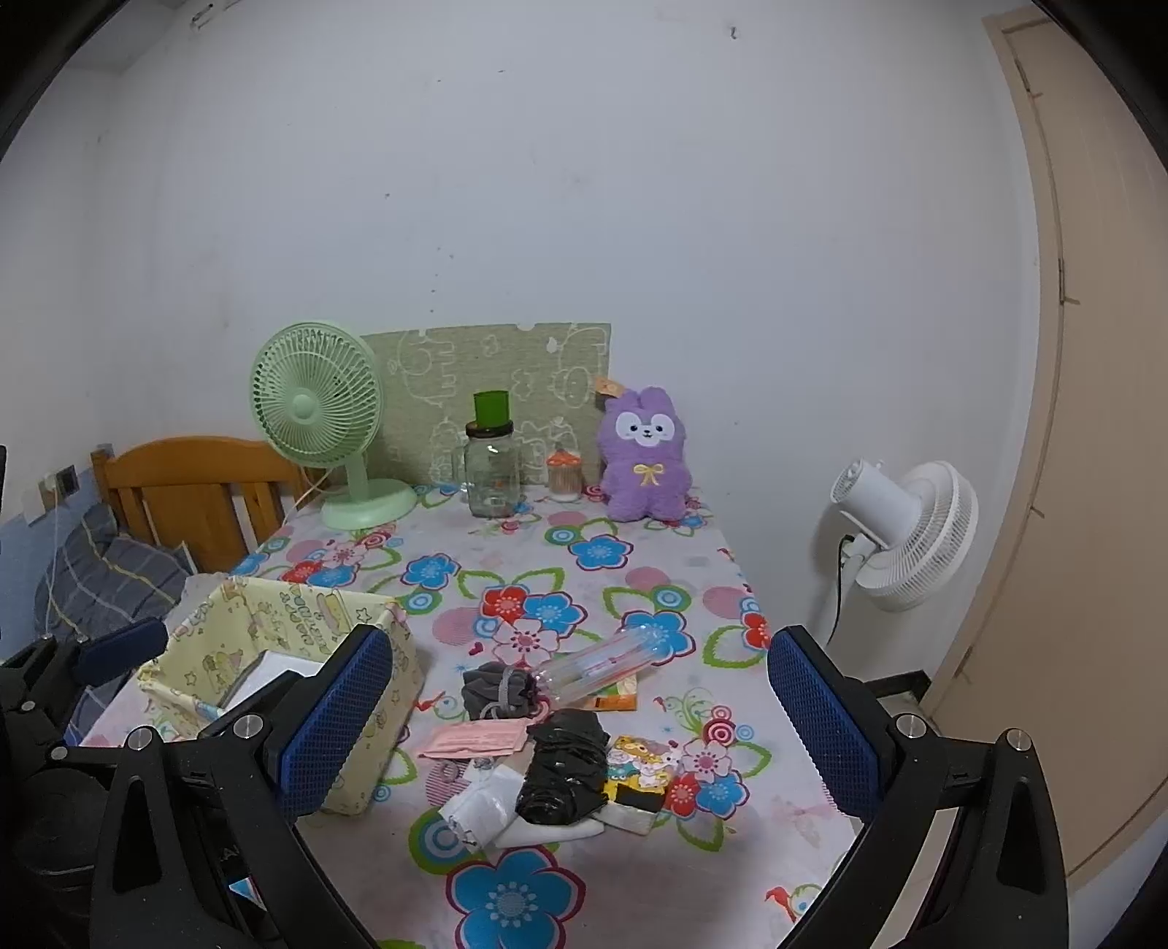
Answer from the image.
If the robot clears objects from right to left in the image, which does it pick first, the purple plush rabbit or the mint green fan? Answer: the purple plush rabbit
To reach the mint green fan from the image centre, should the gripper move away from or towards the image's left edge? Answer: towards
To get the pale yellow storage box at (249, 614) out of the picture by the shortest sideways route, do I slide it right or left? Answer: left
If you stood in front of the camera looking at it, would the pale yellow storage box at (249, 614) be on your left? Answer: no
